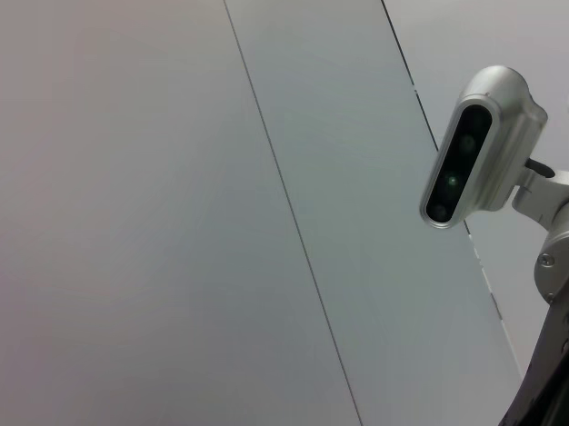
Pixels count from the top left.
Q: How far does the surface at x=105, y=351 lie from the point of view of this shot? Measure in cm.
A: 39.9
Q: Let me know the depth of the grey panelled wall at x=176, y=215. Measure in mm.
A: 489
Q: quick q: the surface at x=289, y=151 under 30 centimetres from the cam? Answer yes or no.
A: No
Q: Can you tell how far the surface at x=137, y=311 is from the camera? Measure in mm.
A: 428
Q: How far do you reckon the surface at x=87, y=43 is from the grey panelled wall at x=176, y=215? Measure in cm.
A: 16.9
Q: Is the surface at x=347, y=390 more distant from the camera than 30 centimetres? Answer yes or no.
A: Yes
